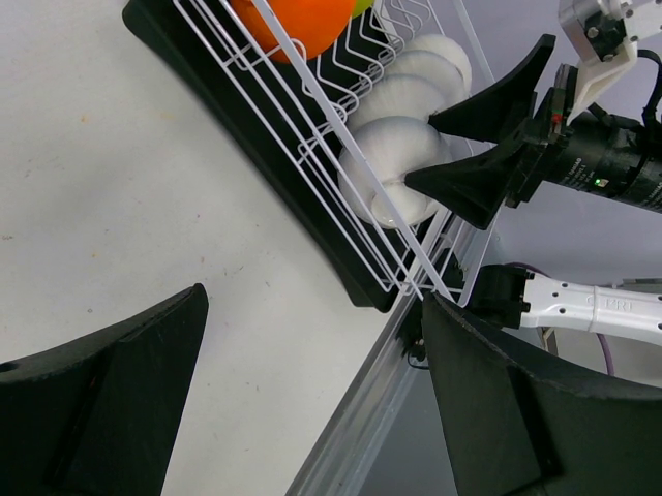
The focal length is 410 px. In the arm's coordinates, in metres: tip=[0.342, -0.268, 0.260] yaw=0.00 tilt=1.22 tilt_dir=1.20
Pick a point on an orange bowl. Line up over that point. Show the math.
Orange bowl: pixel (311, 21)
Where the gripper would land: (110, 310)
Error right in the image ≈ 0.080 m
Error up in the image ≈ 0.226 m
Image right, in the arm's axes = (cos(yaw), sin(yaw)) = (cos(0.00), sin(0.00)) = (1.000, 0.000)
Image up, in the arm's axes = (-sin(yaw), cos(yaw)) = (0.000, 1.000)
Move = error right · image right + error up · image up = 0.080 · (1.000, 0.000) + 0.226 · (0.000, 1.000) = (0.080, 0.226) m
Target = tip + move = (0.342, -0.268) + (0.080, 0.226) = (0.422, -0.042) m
Length of the move = √(0.080² + 0.226²) = 0.240 m
Lined up before the move (within 0.02 m)? 0.240 ≥ 0.02, so no
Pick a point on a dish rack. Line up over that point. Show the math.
Dish rack: pixel (380, 271)
Where the gripper would land: (110, 310)
Error right in the image ≈ 0.274 m
Error up in the image ≈ 0.056 m
Image right, in the arm's axes = (cos(yaw), sin(yaw)) = (cos(0.00), sin(0.00)) = (1.000, 0.000)
Image up, in the arm's axes = (-sin(yaw), cos(yaw)) = (0.000, 1.000)
Move = error right · image right + error up · image up = 0.274 · (1.000, 0.000) + 0.056 · (0.000, 1.000) = (0.274, 0.056) m
Target = tip + move = (0.342, -0.268) + (0.274, 0.056) = (0.616, -0.212) m
Length of the move = √(0.274² + 0.056²) = 0.280 m
Lined up before the move (within 0.02 m)? 0.280 ≥ 0.02, so no
